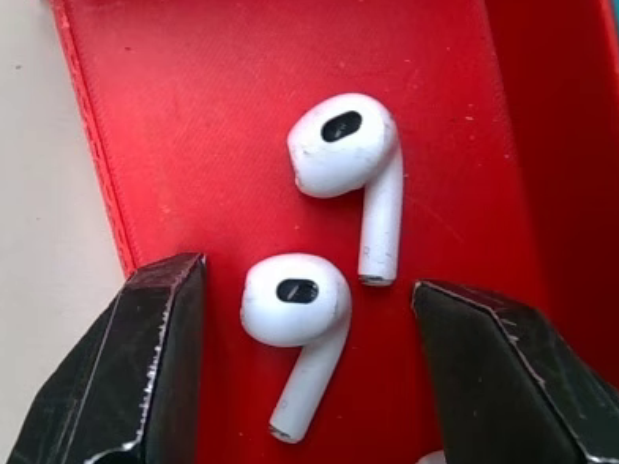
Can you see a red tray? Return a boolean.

true

